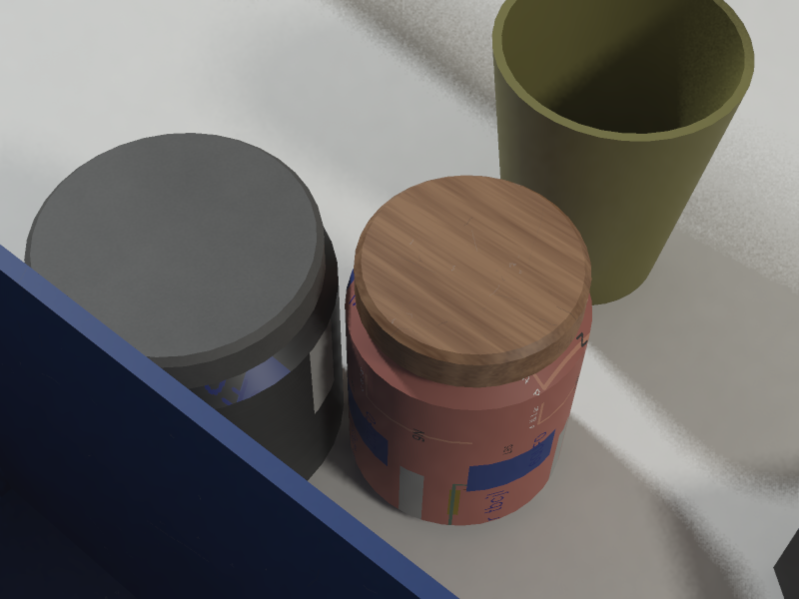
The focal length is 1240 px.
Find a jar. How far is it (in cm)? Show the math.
Position in the image: (209, 280)
Opposite edges: (88, 162), (341, 357)
Span in the image = √((341 − 88)² + (357 − 162)²) = 319 px
Physical span ≈ 9.4 cm
Depth = focal length × physical span / span in the image = 1240 × 9.4 / 319 = 36.5 cm
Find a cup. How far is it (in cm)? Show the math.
Position in the image: (617, 91)
Opposite edges: (498, 152), (713, 152)
Span in the image = 713 − 498 = 215 px
Physical span ≈ 6.9 cm
Depth = focal length × physical span / span in the image = 1240 × 6.9 / 215 = 39.8 cm
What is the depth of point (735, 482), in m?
0.41
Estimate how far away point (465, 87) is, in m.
0.51
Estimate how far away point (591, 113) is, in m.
0.45
